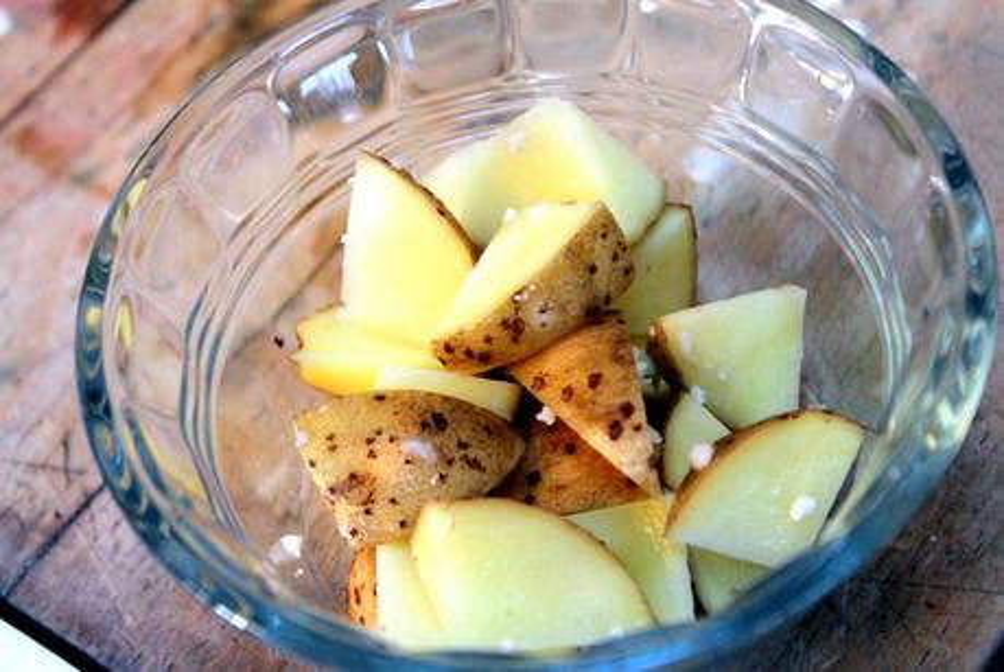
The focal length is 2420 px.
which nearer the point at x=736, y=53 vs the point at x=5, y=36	point at x=736, y=53
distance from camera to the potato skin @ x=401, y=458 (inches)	17.7
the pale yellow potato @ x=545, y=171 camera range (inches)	19.4
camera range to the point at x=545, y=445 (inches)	18.2
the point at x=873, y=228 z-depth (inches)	19.4
